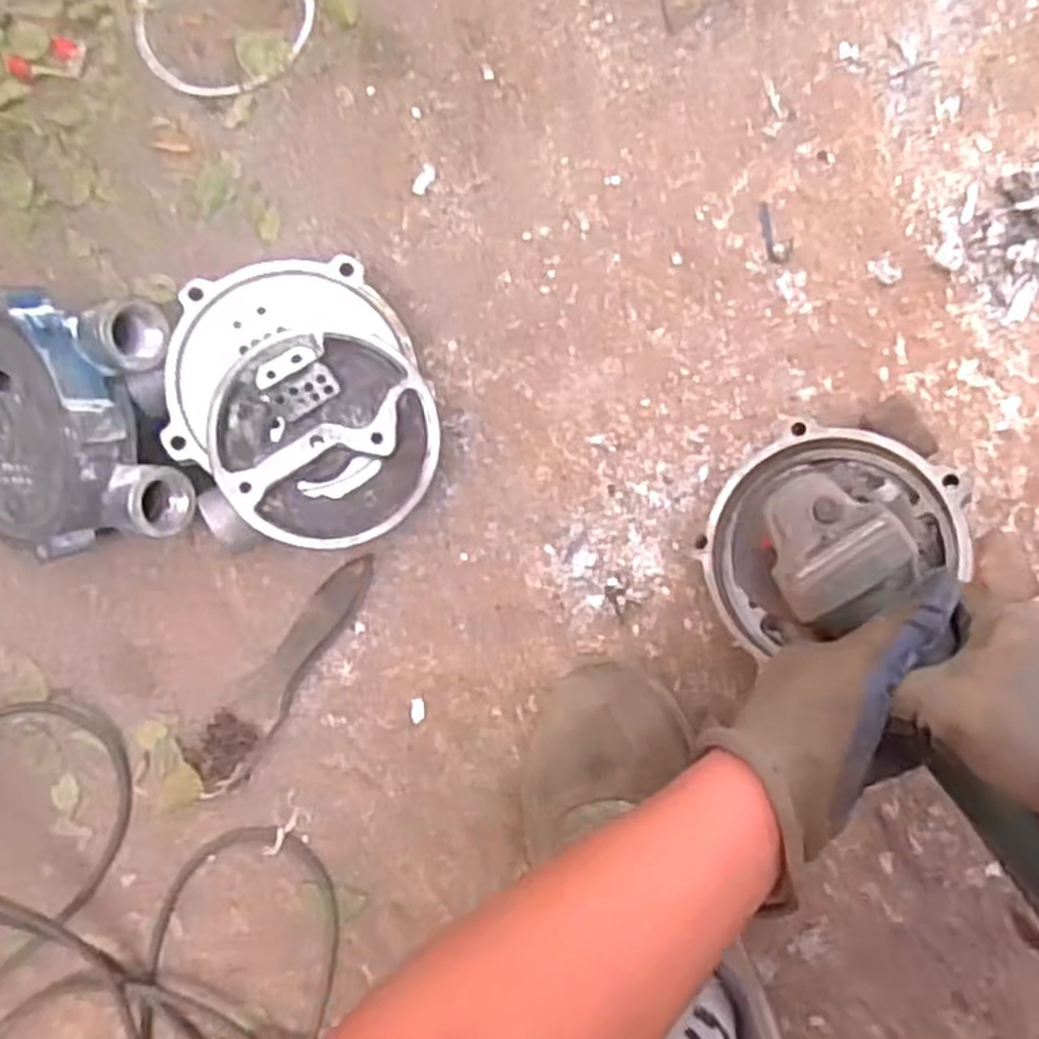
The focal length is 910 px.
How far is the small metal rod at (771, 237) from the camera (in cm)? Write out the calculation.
Opposite edges: (765, 201), (781, 265)
Real span parallel to the image plane ≈ 5.0 cm
Span in pixels = √((781 − 765)² + (265 − 201)²) = 66 px
Depth = focal length × real span / span in pixels = 910 × 5.0 / 66 = 68.9 cm
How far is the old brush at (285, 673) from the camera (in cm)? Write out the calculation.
Opposite edges: (374, 571), (198, 776)
Real span parallel to the image plane ≈ 19.0 cm
Span in pixels = √((374 − 198)² + (776 − 571)²) = 270 px
Depth = focal length × real span / span in pixels = 910 × 19.0 / 270 = 64.0 cm
